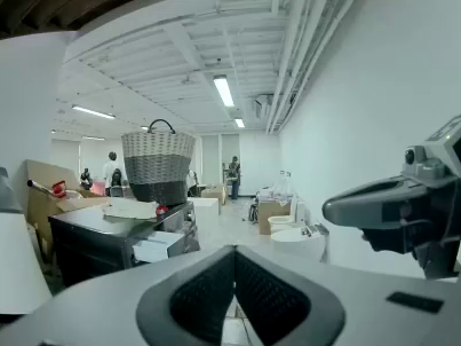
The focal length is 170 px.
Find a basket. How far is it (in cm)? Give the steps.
Pixel: (157, 158)
Opposite edges: (123, 156), (188, 165)
Apparent size = √((188 - 123)² + (165 - 156)²) = 66 px
Actual size ≈ 36.7 cm
Depth = focal length · actual size / apparent size = 170 · 36.7 / 66 = 94.5 cm
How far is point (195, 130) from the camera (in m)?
4.944
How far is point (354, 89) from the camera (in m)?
1.224
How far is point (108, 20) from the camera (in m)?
1.134
